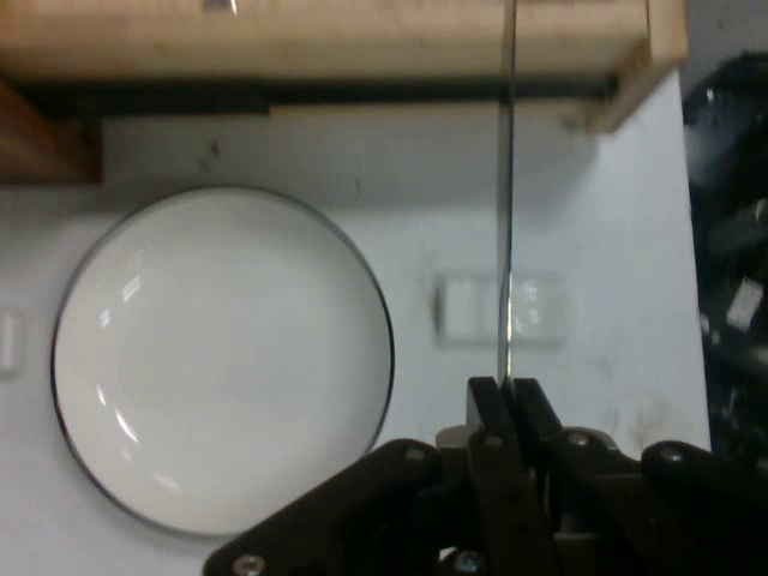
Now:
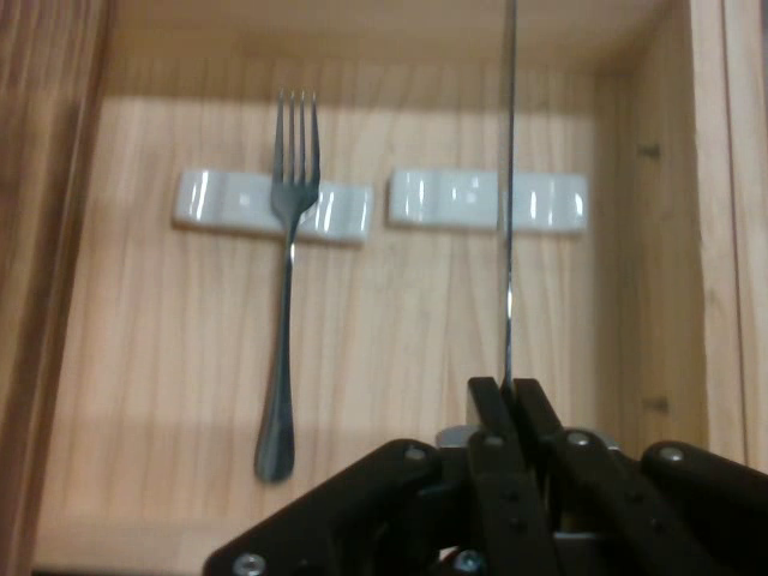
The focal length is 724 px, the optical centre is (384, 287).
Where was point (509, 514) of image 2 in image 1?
on the gripper
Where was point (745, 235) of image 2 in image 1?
out of view
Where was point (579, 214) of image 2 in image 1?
out of view
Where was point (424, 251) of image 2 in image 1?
out of view
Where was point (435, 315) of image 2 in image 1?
out of view
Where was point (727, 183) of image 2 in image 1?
out of view
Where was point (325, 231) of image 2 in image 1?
out of view
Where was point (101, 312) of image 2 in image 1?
out of view
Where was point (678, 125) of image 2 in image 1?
out of view
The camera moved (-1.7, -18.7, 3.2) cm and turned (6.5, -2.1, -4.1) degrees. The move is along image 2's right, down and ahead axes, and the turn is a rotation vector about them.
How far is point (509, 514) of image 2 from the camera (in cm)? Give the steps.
Match in image 1: it moves with the camera, so can't triangulate
Depth by eye ~ 10.6 cm
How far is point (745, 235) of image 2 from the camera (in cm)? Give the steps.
Match in image 1: out of view, so can't triangulate
Depth by eye ~ 33.0 cm
